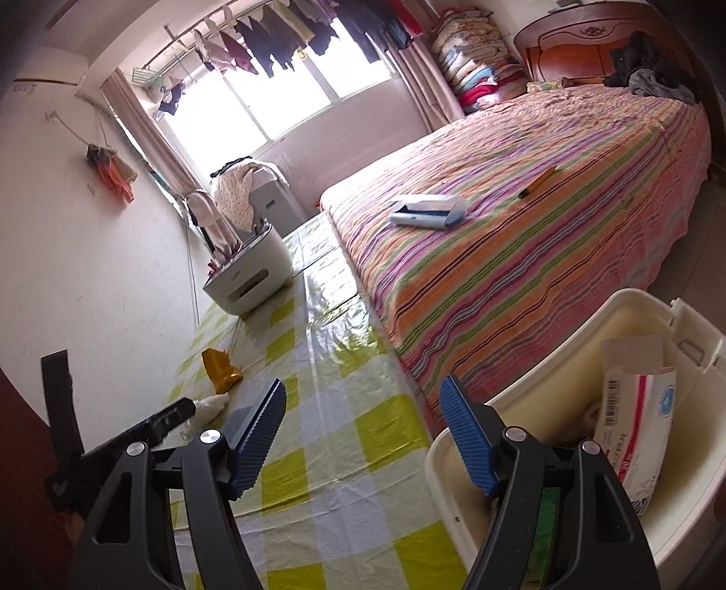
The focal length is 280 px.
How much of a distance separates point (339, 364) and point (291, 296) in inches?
10.73

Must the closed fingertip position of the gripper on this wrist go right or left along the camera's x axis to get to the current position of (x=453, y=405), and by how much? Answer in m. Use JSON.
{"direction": "right", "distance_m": 0.035}

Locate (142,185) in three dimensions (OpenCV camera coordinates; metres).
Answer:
(-1.278, -0.712, 1.121)

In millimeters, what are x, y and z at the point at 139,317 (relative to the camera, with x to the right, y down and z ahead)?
(-845, 35, 808)

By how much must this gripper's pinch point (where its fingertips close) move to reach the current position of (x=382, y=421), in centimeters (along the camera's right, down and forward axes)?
(1.4, 5.3, 7.8)

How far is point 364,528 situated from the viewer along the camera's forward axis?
0.142m

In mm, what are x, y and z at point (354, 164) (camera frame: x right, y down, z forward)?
(-84, -1423, 2506)

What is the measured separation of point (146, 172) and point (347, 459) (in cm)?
194.0

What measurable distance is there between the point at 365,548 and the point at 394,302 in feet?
0.885

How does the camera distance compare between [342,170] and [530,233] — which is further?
[342,170]

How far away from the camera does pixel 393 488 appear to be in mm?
159

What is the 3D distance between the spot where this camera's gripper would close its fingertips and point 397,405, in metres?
0.097

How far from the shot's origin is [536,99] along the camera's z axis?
3.307 ft

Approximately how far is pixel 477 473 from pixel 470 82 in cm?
282.0

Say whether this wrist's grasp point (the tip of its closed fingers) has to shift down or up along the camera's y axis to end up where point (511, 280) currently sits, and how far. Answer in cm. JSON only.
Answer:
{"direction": "up", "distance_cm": 7.4}

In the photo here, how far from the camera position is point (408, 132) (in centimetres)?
241.8

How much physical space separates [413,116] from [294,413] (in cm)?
298.8

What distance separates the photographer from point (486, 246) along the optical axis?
320mm

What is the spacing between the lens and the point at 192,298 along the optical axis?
47.21 inches

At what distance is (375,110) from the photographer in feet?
7.455

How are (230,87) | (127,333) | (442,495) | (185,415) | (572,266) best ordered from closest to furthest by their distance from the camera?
(442,495)
(185,415)
(572,266)
(127,333)
(230,87)

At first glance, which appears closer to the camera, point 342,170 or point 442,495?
point 442,495

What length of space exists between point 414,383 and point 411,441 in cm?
13.7

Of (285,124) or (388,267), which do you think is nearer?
(388,267)

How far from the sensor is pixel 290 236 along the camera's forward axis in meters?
0.997

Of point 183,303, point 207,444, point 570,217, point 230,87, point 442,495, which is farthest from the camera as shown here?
point 230,87

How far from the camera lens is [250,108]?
6.712ft
